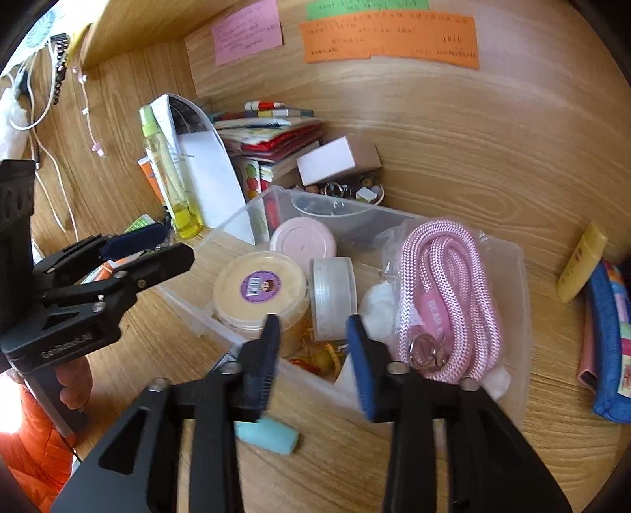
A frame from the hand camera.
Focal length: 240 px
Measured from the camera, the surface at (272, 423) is 143 millimeters away.
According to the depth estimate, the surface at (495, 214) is 224 millimeters from the camera.
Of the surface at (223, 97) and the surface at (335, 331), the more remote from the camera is the surface at (223, 97).
